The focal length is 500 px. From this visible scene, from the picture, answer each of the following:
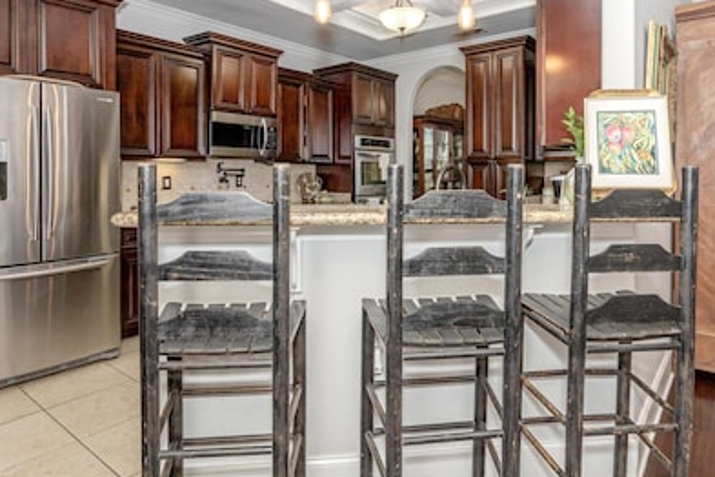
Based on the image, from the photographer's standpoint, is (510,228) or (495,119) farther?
(495,119)

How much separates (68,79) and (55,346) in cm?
177

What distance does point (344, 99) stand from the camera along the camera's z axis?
5.74m

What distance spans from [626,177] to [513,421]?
1.12 metres

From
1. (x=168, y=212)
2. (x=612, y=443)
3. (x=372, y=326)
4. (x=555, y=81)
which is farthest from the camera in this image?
(x=555, y=81)

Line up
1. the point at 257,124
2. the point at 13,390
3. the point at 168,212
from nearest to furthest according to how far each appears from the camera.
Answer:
the point at 168,212
the point at 13,390
the point at 257,124

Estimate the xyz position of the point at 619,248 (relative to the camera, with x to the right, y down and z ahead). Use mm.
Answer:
(769, 24, 1467)

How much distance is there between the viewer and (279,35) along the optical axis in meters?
5.38

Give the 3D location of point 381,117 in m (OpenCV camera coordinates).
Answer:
(0.30, -1.51, 6.07)

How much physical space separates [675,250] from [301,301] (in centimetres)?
238

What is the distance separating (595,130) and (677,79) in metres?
1.38

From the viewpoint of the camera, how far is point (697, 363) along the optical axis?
3.08 meters

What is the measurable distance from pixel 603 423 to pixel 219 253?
5.65 ft

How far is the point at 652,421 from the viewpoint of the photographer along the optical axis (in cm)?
248

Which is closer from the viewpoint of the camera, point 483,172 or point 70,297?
point 70,297

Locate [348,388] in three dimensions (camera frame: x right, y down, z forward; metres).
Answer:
(-0.03, 0.56, 2.00)

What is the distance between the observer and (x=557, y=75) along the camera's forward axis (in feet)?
8.41

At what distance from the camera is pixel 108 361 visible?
3654mm

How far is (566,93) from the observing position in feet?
8.30

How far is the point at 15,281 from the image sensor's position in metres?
3.12

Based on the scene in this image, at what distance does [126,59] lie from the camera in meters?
3.95

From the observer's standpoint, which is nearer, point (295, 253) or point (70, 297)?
point (295, 253)

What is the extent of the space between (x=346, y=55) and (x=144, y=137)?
10.1 ft
